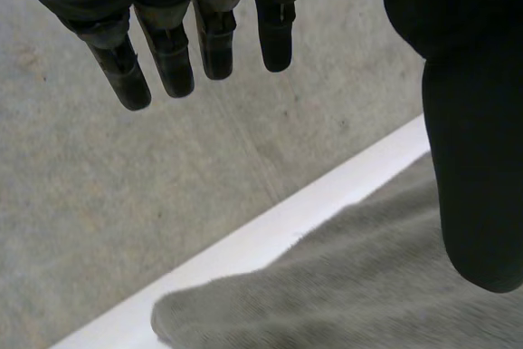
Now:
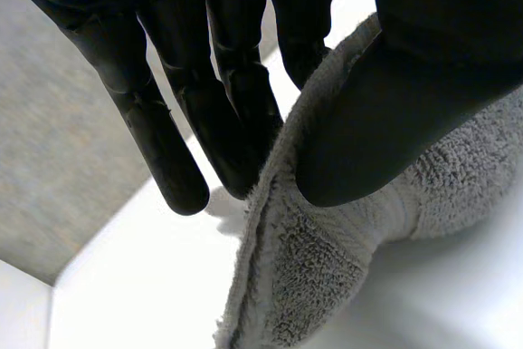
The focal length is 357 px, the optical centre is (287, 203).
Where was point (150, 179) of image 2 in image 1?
[153, 283]
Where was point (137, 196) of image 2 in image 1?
[130, 299]
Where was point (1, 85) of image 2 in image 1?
[33, 154]
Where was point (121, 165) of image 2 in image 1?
[126, 260]
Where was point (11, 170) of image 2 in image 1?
[4, 242]
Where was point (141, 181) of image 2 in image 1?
[141, 285]
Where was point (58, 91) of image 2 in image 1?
[87, 170]
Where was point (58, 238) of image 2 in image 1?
[24, 330]
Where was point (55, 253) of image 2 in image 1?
[13, 348]
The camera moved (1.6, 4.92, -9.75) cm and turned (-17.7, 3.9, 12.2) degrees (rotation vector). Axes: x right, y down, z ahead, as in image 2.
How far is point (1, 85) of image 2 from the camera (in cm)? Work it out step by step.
In image 1: (33, 154)
Lens distortion: small
With the camera's turn undone = (33, 154) rotated by (17.7, -3.9, -12.2) degrees = (-44, 95)
Disparity in x = -44 − 1 = -45 px
Pixels from centre = -44 − 287 = -331 px
Depth = (focal length × move right − pixels from centre × move ahead) ÷ disparity = (357 × 1.6 − (-331) × (-9.75)) ÷ (-45) = (571.2 − 3227.25) ÷ (-45) = -2656.05 ÷ (-45) = 59.0 cm
